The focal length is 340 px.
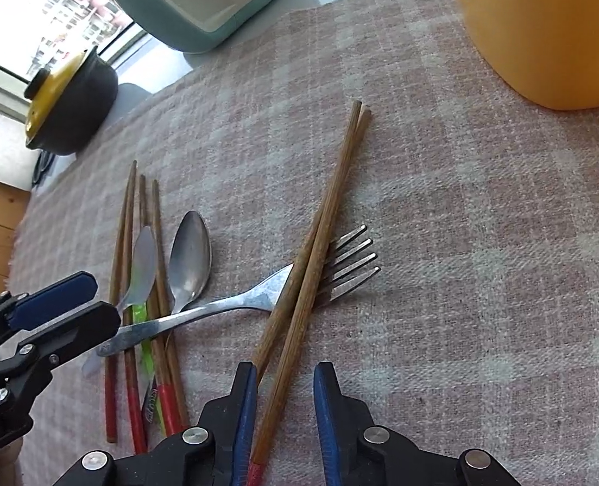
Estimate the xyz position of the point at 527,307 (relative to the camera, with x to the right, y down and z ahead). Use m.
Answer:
(0.084, 0.021, 0.100)

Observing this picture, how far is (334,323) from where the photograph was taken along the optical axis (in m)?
0.134

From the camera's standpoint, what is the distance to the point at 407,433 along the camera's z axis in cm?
10.5

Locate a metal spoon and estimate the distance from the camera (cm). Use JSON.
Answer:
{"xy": [190, 262], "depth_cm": 17.6}

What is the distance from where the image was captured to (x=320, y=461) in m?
0.115

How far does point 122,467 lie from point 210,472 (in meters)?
0.023

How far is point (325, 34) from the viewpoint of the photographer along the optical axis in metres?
0.204

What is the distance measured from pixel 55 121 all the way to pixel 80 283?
0.971 feet

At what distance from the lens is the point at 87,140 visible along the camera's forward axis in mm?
377

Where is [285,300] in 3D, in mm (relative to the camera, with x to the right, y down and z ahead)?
(-6, 25, 143)

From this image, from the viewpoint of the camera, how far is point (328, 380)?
0.338 feet

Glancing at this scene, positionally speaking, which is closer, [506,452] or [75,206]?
[506,452]

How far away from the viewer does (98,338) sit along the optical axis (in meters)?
0.128

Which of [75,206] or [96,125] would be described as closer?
[75,206]

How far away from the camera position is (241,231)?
176mm

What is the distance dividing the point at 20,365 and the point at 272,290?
0.386ft

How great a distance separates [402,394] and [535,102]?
14.4cm

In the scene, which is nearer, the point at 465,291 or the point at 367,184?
the point at 465,291
